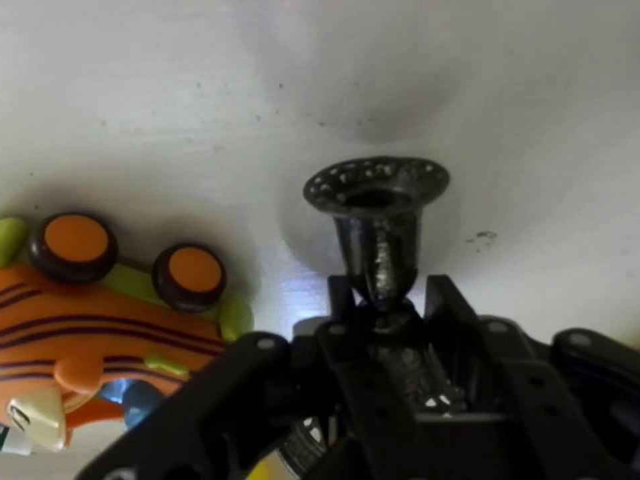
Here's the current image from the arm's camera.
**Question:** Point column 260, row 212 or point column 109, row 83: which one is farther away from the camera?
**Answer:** point column 260, row 212

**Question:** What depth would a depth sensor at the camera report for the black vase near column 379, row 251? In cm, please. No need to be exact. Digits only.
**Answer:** 17

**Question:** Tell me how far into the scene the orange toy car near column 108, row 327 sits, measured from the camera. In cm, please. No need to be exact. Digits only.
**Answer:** 17

